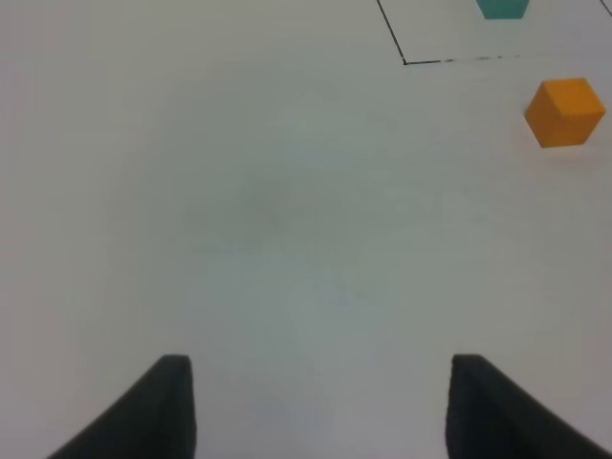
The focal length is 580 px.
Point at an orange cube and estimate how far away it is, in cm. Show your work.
Pixel: (566, 110)
Endpoints: (525, 115), (604, 109)
Size in pixels = √((604 - 525)² + (115 - 109)²) = 79 px
Physical size ≈ 6.1 cm
Distance = focal length × physical size / size in pixels = 580 × 6.1 / 79 = 44.8 cm
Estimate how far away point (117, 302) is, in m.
0.38
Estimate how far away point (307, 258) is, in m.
0.41
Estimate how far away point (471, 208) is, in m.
0.44
